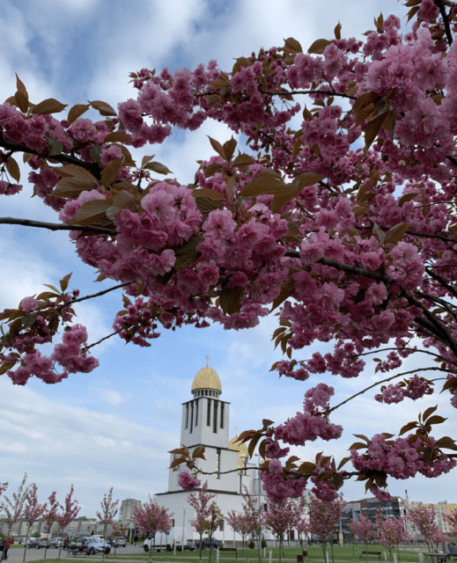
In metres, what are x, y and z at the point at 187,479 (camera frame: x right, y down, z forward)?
(-0.51, 2.49, 5.07)

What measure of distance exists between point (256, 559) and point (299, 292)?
82.9 ft

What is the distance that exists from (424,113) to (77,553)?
3362cm

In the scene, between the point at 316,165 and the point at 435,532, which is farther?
the point at 435,532

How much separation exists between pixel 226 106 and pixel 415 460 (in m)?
3.41

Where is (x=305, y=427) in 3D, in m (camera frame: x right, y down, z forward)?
(0.71, 1.35, 3.73)

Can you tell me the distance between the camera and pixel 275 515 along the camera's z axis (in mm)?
18672

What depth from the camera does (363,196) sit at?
8.68 feet

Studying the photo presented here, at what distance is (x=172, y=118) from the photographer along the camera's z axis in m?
3.45

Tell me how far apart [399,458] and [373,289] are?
1972mm

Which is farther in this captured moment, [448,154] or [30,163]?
[30,163]

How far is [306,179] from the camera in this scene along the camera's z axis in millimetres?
1513

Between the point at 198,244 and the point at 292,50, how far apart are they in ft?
9.09

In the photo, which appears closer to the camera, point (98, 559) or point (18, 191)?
point (18, 191)

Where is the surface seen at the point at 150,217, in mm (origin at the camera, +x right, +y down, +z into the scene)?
(-256, -209, 1324)

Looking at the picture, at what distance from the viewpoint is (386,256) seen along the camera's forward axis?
2.03 m

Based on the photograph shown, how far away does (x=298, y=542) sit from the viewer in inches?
1833

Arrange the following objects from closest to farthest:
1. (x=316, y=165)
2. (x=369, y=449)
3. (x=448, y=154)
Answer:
(x=448, y=154) → (x=369, y=449) → (x=316, y=165)

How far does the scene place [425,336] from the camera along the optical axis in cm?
455

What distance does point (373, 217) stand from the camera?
12.0 ft

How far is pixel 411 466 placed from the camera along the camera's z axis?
10.8 ft

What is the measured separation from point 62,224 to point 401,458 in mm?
3144

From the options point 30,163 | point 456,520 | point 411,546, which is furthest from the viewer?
point 411,546
